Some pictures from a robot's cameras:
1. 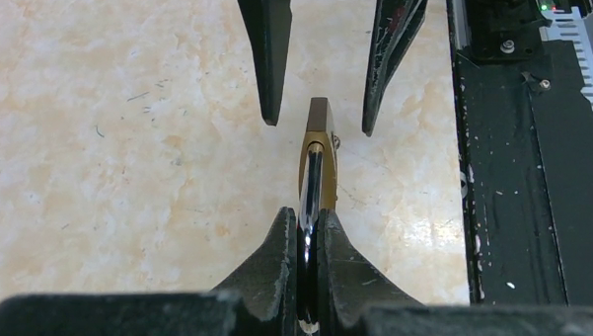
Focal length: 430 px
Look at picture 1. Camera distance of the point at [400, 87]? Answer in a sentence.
The camera is separated from the point at [400, 87] by 42.5 centimeters.
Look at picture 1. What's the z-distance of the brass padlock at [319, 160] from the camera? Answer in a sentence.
The range from the camera to the brass padlock at [319, 160] is 17.0 centimeters.
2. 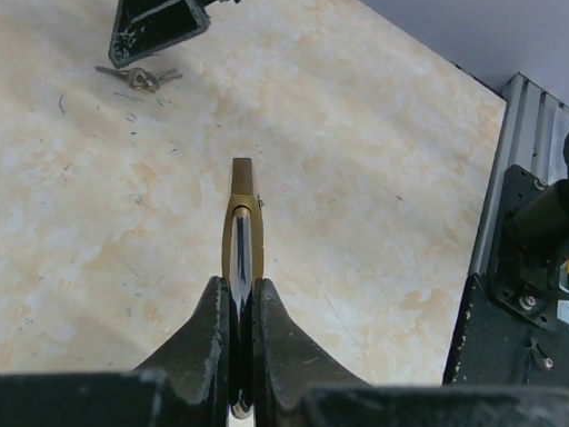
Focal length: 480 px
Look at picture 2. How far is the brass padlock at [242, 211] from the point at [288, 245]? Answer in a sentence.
Taking depth into account, the brass padlock at [242, 211] and the point at [288, 245] are 20.1 centimeters apart.
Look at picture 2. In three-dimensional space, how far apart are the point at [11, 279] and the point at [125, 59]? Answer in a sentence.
The direct distance between the point at [11, 279] and the point at [125, 59] works out to 16.8 centimeters.
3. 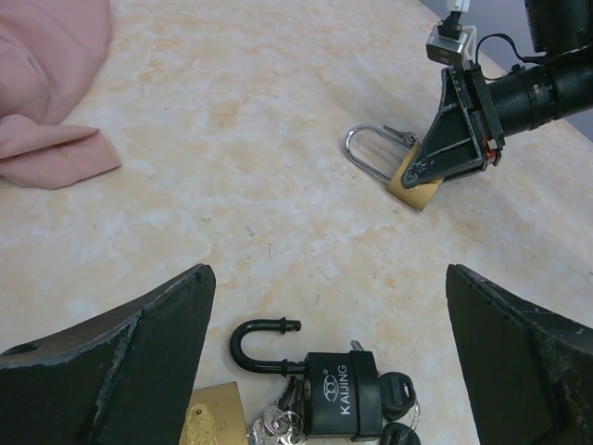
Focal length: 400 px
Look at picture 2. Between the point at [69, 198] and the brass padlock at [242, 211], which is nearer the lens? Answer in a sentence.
Between the point at [69, 198] and the brass padlock at [242, 211], the nearer to the camera turns out to be the brass padlock at [242, 211].
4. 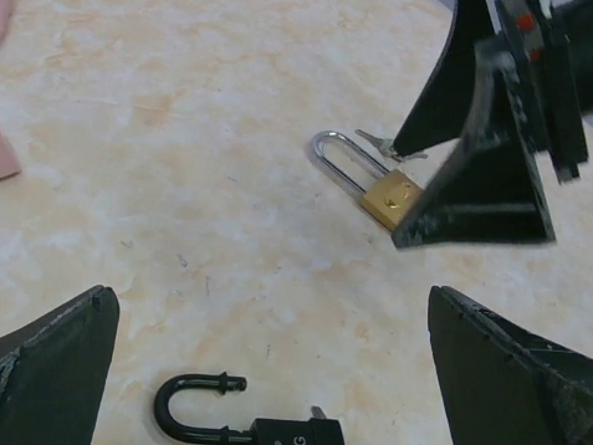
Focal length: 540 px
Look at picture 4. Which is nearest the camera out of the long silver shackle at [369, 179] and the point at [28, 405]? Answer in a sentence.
Comparing how far the long silver shackle at [369, 179] and the point at [28, 405] are from the camera, the nearer is the point at [28, 405].
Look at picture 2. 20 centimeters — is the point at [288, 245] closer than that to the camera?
no
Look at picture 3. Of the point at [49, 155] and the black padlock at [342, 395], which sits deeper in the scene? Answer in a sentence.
Of the point at [49, 155] and the black padlock at [342, 395], the one farther from the camera is the point at [49, 155].
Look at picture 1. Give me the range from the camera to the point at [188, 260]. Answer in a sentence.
From where the picture was taken, the point at [188, 260] is about 37.1 centimeters away.
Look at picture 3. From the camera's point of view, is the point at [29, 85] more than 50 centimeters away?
no
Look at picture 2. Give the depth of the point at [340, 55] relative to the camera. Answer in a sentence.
The distance from the camera to the point at [340, 55] is 55.6 centimeters.
